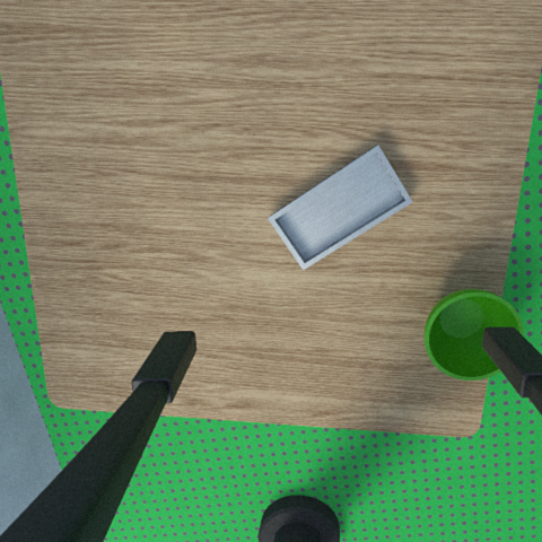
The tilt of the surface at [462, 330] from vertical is 90°.
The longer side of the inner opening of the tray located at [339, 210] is 4 inches.
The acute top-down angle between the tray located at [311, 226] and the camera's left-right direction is 35°.
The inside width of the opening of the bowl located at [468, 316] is 3 inches.
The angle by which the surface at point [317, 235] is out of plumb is 90°.
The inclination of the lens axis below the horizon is 71°.
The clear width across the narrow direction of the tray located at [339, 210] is 2 inches.
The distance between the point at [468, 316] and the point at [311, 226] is 7 inches.
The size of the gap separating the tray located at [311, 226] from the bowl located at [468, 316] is 3 inches.
